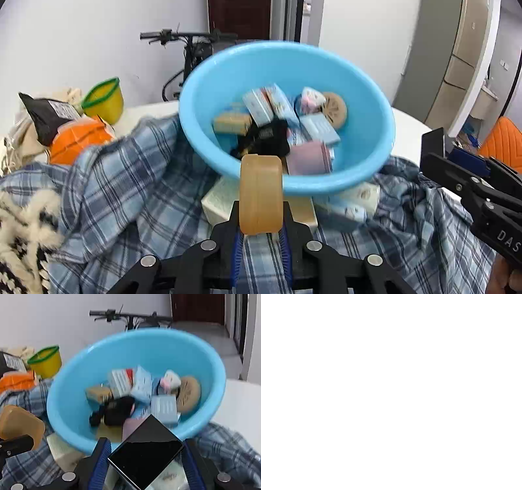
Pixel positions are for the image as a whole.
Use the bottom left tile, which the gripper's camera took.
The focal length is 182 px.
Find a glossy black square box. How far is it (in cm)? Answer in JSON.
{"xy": [146, 459], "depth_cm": 11.1}
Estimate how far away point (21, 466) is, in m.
0.270
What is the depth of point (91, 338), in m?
1.331
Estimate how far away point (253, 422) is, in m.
0.343
